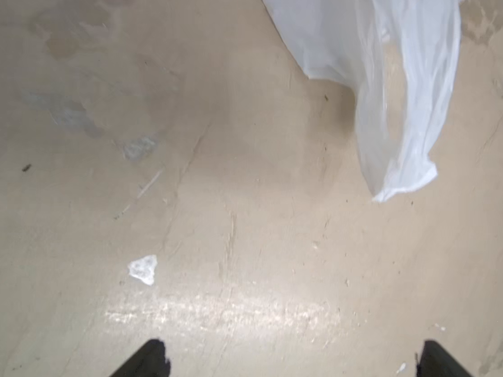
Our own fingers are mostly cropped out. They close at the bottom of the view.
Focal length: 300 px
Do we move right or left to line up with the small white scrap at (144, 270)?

left

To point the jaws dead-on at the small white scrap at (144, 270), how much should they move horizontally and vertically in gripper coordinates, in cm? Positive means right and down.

[-9.4, 4.0]

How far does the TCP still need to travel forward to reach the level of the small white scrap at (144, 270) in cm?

8.3

